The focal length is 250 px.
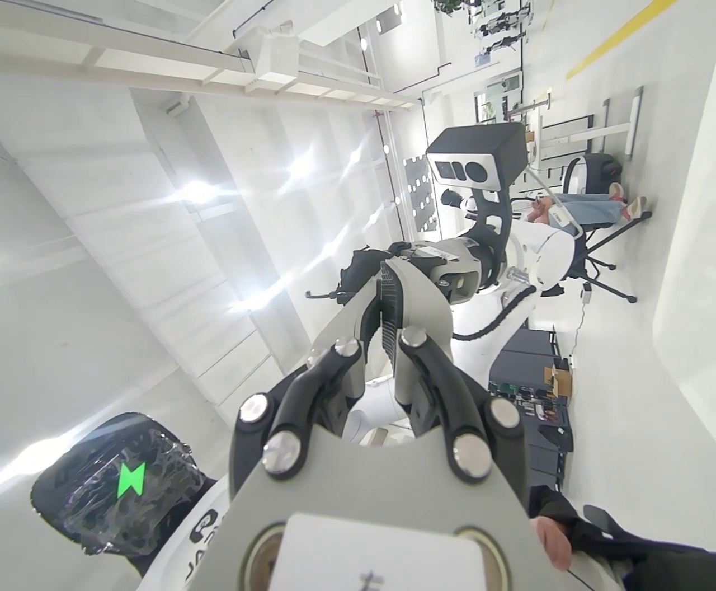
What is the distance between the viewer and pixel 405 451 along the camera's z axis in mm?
60

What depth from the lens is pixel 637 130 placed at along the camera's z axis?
1838mm

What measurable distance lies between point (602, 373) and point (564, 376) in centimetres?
151.6

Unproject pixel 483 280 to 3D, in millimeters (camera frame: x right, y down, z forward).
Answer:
(104, 4, 249)

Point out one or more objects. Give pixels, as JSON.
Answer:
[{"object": "zip tie", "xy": [319, 295]}]

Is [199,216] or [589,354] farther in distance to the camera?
[199,216]

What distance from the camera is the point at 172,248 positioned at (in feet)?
10.30

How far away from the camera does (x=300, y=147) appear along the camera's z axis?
14.984ft

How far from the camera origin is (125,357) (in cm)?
286.2

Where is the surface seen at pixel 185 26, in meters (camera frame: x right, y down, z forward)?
(-2.817, -3.627, 3.608)

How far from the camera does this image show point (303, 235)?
15.014ft

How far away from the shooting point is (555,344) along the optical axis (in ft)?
14.05

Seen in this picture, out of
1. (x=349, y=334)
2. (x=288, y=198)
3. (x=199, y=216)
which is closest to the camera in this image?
(x=349, y=334)

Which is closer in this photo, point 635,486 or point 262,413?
point 262,413

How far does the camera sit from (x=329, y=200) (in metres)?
4.98

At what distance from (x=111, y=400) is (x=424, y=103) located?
7.47 meters

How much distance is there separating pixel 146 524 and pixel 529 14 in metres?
7.03

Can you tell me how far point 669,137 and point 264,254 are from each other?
4.49 meters
